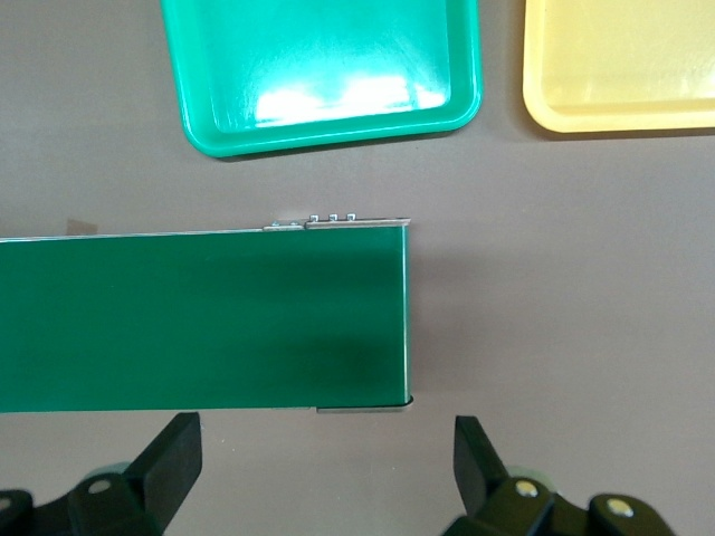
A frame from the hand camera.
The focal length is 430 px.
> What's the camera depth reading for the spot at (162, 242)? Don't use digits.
Thirty-four centimetres.
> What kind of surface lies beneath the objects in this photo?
They are over a plain, smooth, greyish-beige surface.
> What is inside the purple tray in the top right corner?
The tray in the top right corner is yellow, not purple, and no objects can be seen in the visible part of it.
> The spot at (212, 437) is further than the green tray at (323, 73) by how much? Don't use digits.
Seven centimetres.
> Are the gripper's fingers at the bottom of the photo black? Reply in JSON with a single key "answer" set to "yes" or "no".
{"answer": "yes"}
